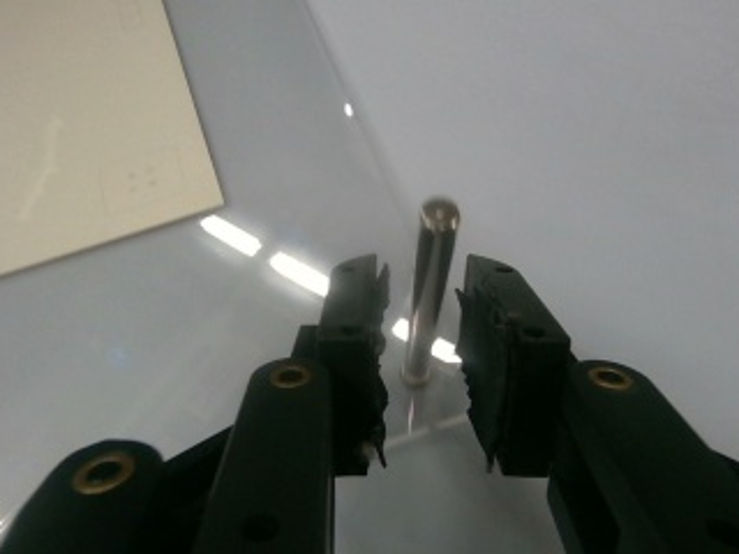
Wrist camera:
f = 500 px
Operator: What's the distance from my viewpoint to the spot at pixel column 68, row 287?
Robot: Approximately 15.1 centimetres.
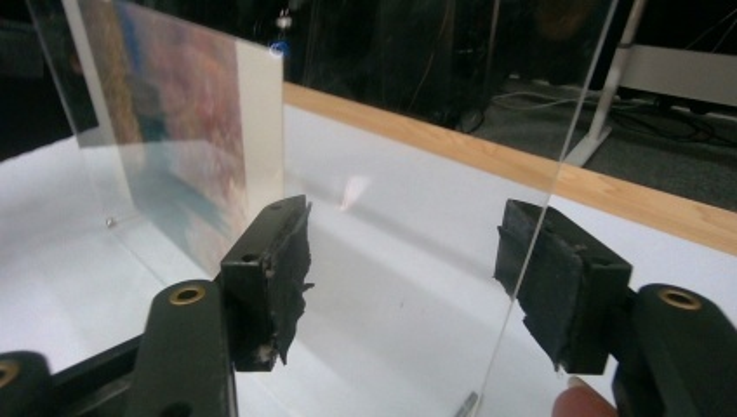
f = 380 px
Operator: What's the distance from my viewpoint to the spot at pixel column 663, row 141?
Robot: Approximately 155.0 centimetres.
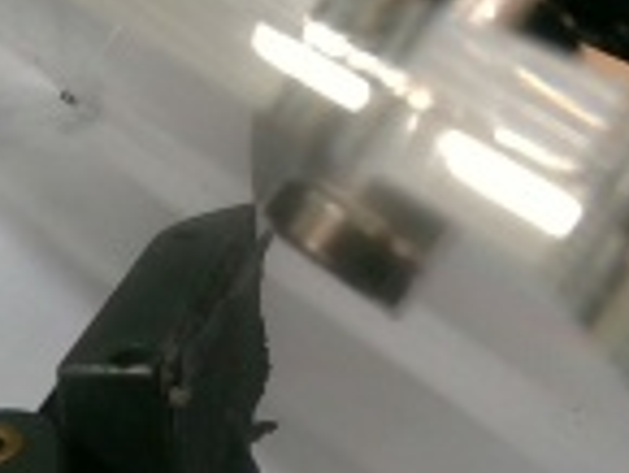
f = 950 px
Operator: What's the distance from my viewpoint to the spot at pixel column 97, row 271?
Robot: Approximately 32.7 centimetres.
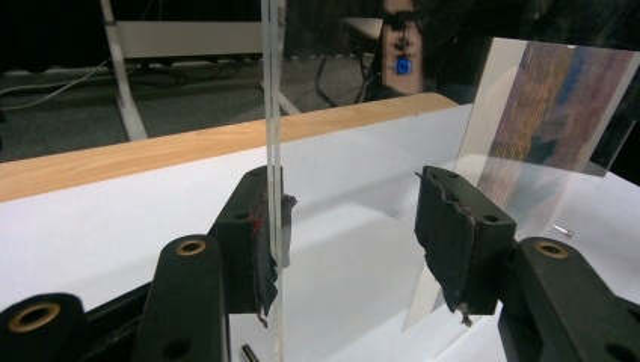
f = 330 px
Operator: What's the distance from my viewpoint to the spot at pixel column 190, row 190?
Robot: Approximately 30.1 centimetres.
